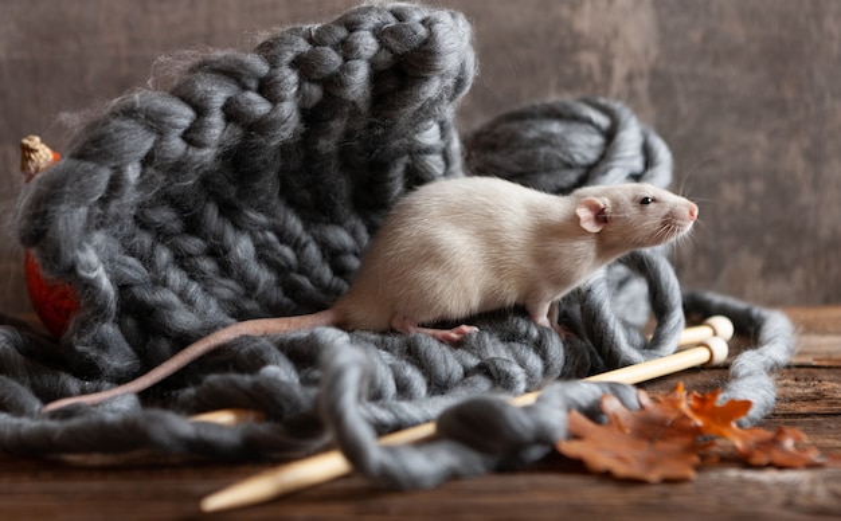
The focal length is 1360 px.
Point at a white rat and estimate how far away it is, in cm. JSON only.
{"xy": [469, 258], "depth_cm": 81.0}
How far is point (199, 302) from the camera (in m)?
0.811
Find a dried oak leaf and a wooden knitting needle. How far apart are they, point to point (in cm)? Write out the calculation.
Dried oak leaf: at (750, 438), depth ≈ 69.4 cm
Wooden knitting needle: at (422, 433), depth ≈ 67.4 cm
Difference in the image plane ≈ 16.7 cm
Depth difference = 69.4 - 67.4 = 2.0 cm
Total distance = sqrt(difference in the image plane^2 + depth difference^2) = sqrt(16.7^2 + 2.0^2) = 16.8 cm
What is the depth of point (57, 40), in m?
1.063
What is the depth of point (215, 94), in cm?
75.1
